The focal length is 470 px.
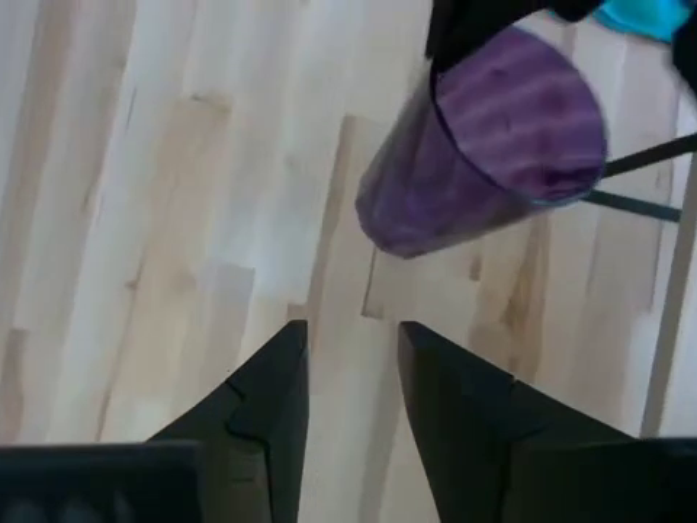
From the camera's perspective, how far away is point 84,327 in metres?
0.354

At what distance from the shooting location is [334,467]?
0.370 meters

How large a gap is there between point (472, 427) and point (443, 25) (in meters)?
0.181

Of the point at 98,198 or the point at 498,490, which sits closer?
the point at 498,490

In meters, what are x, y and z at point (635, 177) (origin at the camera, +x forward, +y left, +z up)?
(0.404, -0.236, 0.069)

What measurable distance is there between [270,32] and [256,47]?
0.66 inches

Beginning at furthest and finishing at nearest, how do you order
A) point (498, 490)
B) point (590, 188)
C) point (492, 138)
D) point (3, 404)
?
point (3, 404), point (492, 138), point (590, 188), point (498, 490)

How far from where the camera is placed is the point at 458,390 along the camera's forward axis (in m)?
0.077

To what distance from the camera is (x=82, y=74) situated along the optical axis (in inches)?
14.14

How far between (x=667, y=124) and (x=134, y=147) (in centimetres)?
43.8

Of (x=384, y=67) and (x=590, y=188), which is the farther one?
(x=384, y=67)

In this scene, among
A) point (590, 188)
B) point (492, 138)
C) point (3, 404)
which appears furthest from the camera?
point (3, 404)

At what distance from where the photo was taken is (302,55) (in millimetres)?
378

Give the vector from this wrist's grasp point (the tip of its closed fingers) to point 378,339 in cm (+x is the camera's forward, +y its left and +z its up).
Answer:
(26.8, -1.9, -4.3)

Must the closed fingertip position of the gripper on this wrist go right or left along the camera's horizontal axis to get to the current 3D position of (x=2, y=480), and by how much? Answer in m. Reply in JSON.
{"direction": "left", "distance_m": 0.029}

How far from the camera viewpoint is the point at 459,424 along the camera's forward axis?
7.8 cm

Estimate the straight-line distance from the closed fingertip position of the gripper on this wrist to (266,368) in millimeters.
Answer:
36

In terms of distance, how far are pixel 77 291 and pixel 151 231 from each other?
0.074 m

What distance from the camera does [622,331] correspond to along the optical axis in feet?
1.308

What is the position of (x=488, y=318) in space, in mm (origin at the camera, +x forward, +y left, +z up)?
(388, -112, -46)

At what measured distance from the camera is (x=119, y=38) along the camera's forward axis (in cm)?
36.3

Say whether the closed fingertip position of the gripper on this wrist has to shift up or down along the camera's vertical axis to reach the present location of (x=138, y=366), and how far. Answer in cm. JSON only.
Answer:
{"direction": "down", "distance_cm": 6.3}

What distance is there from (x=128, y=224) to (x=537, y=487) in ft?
1.196

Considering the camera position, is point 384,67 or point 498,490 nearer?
point 498,490

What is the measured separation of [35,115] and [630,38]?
19.26 inches

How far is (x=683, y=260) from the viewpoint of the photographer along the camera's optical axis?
251mm

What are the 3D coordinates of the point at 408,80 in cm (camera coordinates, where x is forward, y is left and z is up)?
(38.7, -4.8, 14.6)
